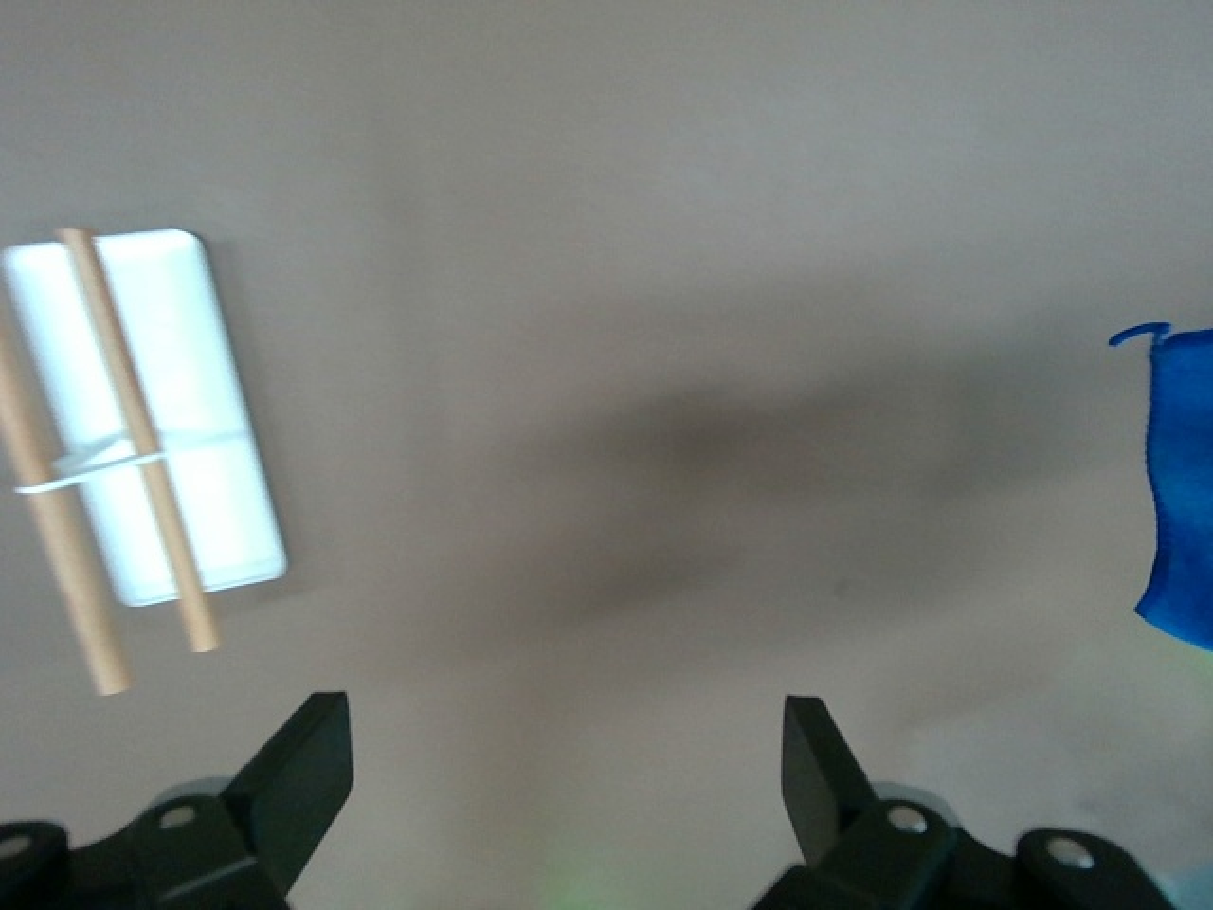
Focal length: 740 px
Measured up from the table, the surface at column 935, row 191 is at 0.0 cm.
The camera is 53.7 cm above the table.
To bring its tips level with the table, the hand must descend 39.4 cm.
